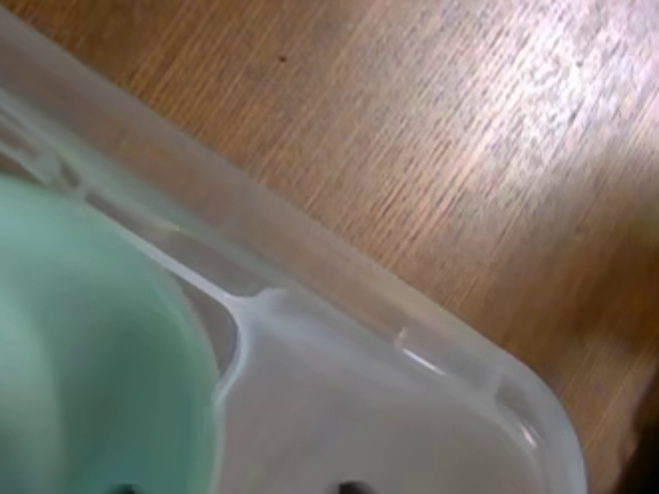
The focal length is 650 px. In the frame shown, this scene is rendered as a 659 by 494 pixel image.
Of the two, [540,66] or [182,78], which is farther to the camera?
[540,66]

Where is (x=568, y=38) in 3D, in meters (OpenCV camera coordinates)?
(0.085, -0.075, 0.252)

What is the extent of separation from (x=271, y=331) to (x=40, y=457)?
0.286ft

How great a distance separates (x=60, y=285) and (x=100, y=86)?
0.064m

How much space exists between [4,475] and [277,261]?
0.373 ft

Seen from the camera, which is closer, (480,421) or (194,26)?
(194,26)

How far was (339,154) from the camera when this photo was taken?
8.89 inches

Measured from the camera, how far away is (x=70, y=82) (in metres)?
0.195

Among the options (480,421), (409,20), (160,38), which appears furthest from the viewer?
(480,421)

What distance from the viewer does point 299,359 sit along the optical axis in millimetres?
227

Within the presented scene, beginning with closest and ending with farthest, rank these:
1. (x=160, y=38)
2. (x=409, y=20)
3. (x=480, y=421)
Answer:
(x=160, y=38), (x=409, y=20), (x=480, y=421)

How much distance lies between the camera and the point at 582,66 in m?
0.255

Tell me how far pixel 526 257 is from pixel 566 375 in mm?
52

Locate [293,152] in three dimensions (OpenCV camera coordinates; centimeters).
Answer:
(-1.3, -3.2, 22.0)

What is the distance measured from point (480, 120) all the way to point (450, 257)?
0.050 m

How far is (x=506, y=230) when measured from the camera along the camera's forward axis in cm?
25.0

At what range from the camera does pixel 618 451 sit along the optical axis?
0.278 metres

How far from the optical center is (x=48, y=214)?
0.192m

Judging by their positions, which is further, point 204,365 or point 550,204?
point 550,204

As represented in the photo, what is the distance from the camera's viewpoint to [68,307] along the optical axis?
19.7cm

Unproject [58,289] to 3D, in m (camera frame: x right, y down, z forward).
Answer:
(-0.086, 0.013, 0.195)

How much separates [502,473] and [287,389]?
9.7cm

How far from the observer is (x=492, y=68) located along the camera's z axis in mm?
242
